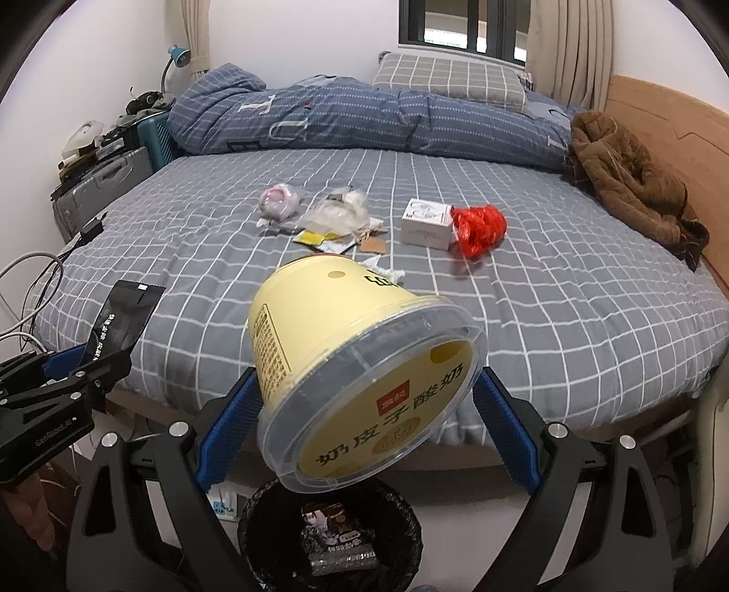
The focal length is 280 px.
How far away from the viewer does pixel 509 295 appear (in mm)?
314

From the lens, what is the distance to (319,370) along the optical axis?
6.6 centimetres

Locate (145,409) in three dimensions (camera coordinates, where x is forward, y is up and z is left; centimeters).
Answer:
(37.1, -21.3, 42.8)

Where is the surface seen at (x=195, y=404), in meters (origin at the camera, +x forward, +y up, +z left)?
(0.234, -0.111, 0.182)

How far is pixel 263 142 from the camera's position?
0.86 metres

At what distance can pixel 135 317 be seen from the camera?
15.2 centimetres

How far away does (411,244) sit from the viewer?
38.6 cm

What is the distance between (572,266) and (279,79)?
1.43 meters

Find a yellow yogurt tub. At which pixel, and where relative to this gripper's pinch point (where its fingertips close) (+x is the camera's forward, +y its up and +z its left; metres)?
(356, 373), offset (-0.061, 0.017, 0.005)

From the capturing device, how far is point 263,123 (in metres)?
0.80

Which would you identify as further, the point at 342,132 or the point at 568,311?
the point at 342,132

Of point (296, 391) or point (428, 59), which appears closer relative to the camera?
point (296, 391)

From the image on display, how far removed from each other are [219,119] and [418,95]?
760 mm

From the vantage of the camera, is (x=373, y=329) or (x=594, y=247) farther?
(x=594, y=247)

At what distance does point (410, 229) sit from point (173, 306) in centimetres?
32.4

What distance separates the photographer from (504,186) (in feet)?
2.10

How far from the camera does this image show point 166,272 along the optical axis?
12.58 inches

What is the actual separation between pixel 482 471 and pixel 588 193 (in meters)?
0.95
